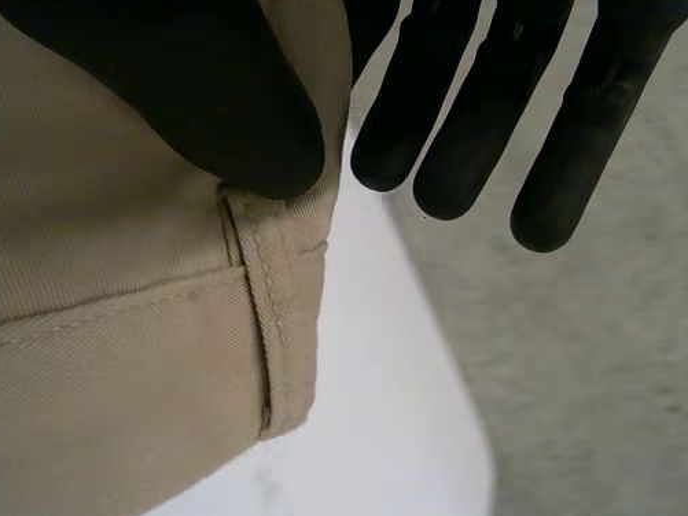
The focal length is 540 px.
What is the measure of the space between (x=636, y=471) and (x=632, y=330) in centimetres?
16.8

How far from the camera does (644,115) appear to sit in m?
0.511

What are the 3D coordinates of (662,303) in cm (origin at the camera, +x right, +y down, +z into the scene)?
(33.3, 4.8, 54.6)

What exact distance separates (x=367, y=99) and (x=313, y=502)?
43.5cm

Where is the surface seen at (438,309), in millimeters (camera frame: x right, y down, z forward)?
(111, 60, 631)

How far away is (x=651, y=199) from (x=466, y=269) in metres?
0.205

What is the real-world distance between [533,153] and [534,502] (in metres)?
0.418

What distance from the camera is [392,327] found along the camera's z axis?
0.497m

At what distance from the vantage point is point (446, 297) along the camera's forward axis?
2.050 feet

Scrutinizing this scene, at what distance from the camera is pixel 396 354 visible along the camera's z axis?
478 mm

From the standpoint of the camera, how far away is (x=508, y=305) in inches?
23.71

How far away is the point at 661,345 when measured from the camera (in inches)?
21.92

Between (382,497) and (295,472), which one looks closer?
(295,472)

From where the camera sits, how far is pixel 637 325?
56.0 cm

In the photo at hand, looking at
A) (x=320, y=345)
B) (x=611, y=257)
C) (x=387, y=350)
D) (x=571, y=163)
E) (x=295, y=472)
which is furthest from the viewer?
(x=611, y=257)

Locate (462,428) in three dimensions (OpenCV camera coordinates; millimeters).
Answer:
(126, 182, 578)

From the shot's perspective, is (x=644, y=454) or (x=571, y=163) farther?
(x=644, y=454)

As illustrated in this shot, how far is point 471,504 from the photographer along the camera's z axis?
1.704 ft

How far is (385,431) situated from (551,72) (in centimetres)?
38.6

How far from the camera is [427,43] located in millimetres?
125

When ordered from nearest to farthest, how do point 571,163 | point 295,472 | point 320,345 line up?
point 571,163, point 295,472, point 320,345

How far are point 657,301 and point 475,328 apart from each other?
19.4cm
